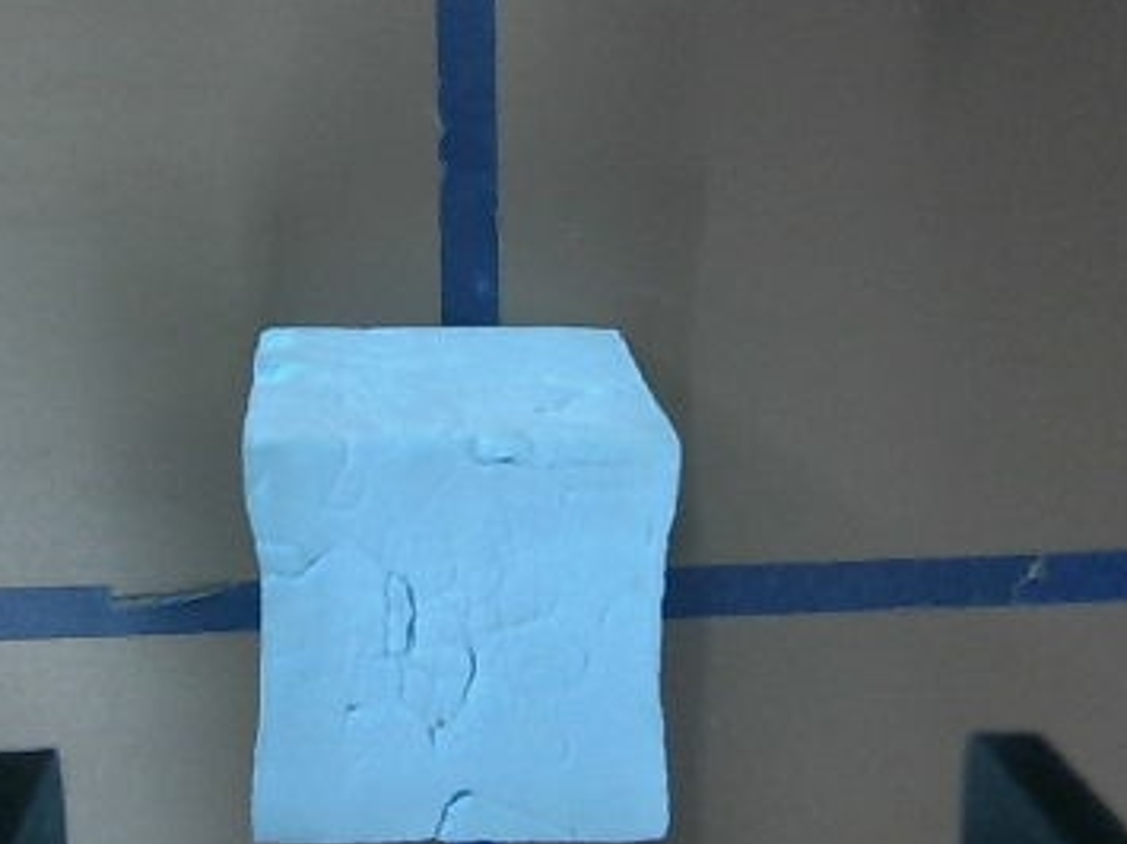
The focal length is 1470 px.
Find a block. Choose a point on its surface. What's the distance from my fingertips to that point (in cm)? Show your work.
Where the fingertips would meet: pixel (503, 774), depth ≈ 16.0 cm
Block: pixel (461, 487), depth ≈ 18.8 cm
Forward = object depth - fingertip depth = 18.8 - 16.0 = 2.8 cm
Right of the fingertips ≈ -0.3 cm
Down from the fingertips ≈ -2.7 cm
Distance = √(forward² + right² + down²) = √(2.8² + (-0.3)² + (-2.7)²) = 3.9 cm
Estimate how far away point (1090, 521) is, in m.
0.26
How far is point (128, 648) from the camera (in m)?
0.26
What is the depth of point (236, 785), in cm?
26.4
